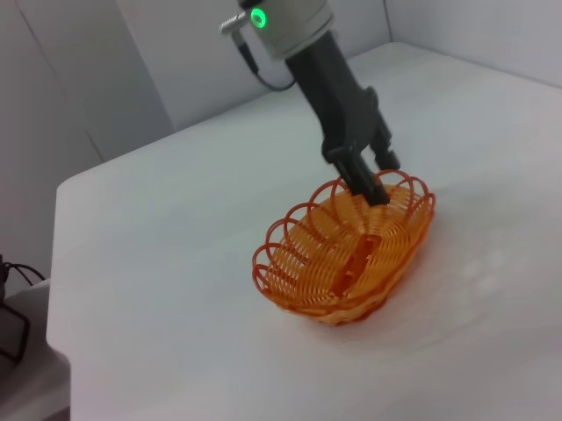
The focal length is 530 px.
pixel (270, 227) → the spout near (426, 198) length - Not found
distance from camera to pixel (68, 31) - 42.8 inches
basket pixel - (347, 253)
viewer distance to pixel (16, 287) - 47.8 inches
